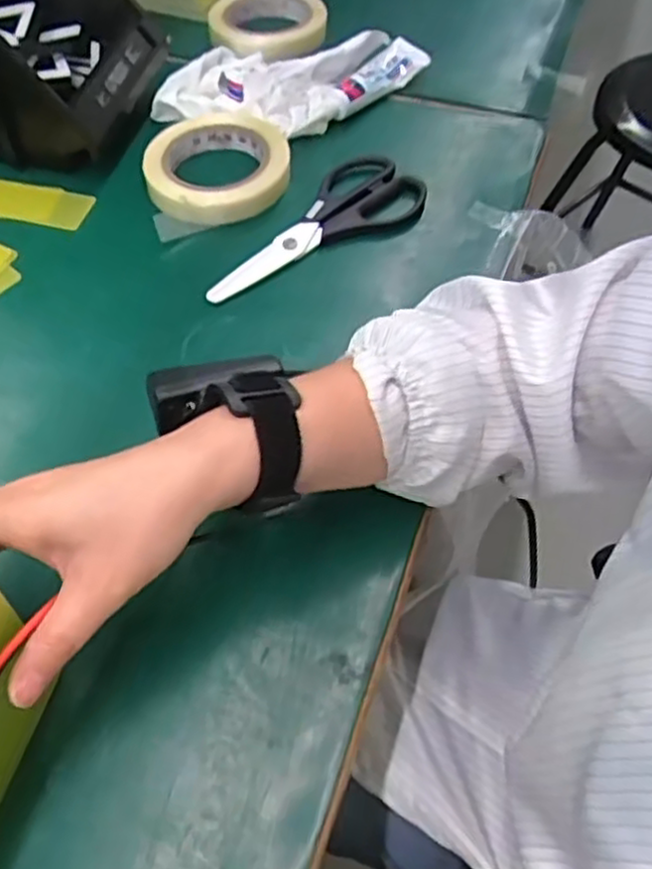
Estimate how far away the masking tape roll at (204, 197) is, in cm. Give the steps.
Opposite edges: (142, 169), (290, 169)
Actual span across the view ≈ 12.0 cm
Apparent span = 290 − 142 = 148 px
Focal length ≈ 740 px
Depth = focal length × actual span / apparent span = 740 × 12.0 / 148 = 60.0 cm
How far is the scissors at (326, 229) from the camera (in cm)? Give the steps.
Opposite edges: (205, 296), (425, 204)
Actual span across the view ≈ 17.6 cm
Apparent span = √((425 − 205)² + (296 − 204)²) = 238 px
Depth = focal length × actual span / apparent span = 740 × 17.6 / 238 = 54.7 cm
